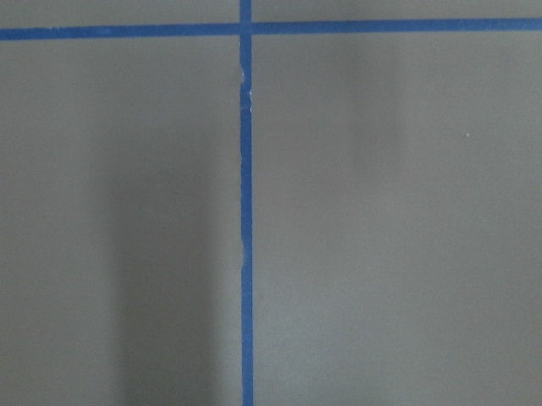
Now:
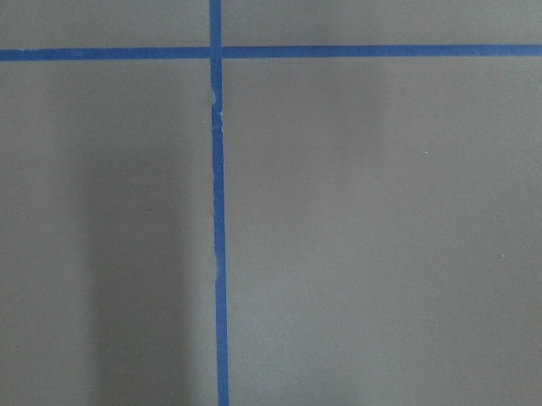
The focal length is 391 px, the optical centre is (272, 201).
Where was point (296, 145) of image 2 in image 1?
[329, 127]
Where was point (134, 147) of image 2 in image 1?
[160, 128]
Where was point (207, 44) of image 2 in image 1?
[237, 19]
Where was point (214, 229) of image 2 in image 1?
[241, 214]
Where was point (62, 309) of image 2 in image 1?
[86, 293]
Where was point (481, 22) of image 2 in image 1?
out of view
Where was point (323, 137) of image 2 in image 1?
[357, 118]
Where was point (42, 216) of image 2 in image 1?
[68, 197]
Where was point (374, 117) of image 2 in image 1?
[413, 96]
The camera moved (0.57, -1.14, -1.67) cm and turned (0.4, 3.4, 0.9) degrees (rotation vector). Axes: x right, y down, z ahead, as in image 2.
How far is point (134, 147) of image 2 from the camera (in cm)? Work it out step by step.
Same point in image 1: (160, 128)
Lens distortion: small
Corrected for the turn = (160, 128) rotated by (-0.4, -3.4, -0.9) degrees = (133, 131)
Parallax in y = 131 − 147 = -16 px
Pixels from centre = 131 − 201 = -70 px
Depth = (focal length × move down − pixels from centre × move ahead) ÷ parallax = (391 × (-1.14) − (-70) × (-1.67)) ÷ (-16) = (-445.74 − 116.9) ÷ (-16) = -562.64 ÷ (-16) = 35.2 cm
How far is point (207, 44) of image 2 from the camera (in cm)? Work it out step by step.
Same point in image 1: (237, 19)
Lens distortion: small
Corrected for the turn = (237, 19) rotated by (-0.4, -3.4, -0.9) degrees = (211, 22)
Parallax in y = 22 − 44 = -22 px
Pixels from centre = 22 − 201 = -179 px
Depth = (focal length × move down − pixels from centre × move ahead) ÷ parallax = (391 × (-1.14) − (-179) × (-1.67)) ÷ (-22) = (-445.74 − 298.93) ÷ (-22) = -744.67 ÷ (-22) = 33.8 cm
